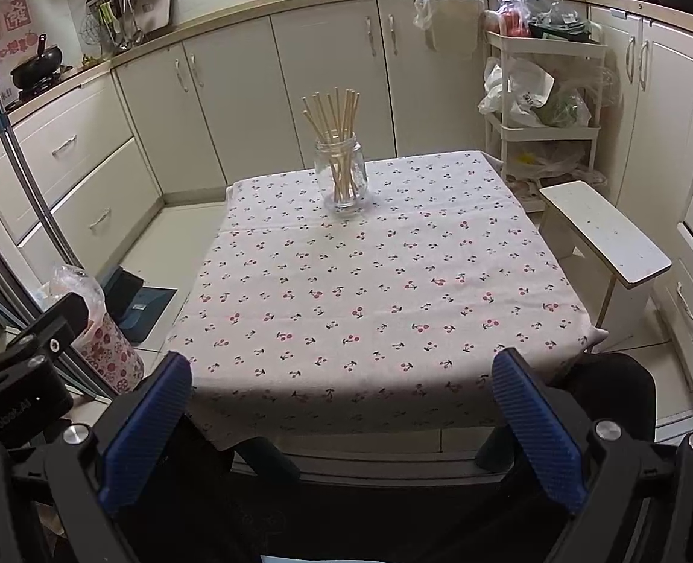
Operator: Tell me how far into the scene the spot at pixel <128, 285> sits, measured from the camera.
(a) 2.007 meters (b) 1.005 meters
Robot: b
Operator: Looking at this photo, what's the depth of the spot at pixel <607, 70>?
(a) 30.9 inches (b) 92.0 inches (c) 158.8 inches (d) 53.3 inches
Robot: a
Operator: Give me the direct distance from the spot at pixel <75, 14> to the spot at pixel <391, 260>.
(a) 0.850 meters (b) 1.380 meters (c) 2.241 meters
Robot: c
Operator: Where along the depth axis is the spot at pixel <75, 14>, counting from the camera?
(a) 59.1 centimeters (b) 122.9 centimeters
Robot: b
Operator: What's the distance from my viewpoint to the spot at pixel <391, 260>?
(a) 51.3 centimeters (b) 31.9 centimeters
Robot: a
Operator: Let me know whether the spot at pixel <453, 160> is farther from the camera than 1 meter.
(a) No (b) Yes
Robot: a
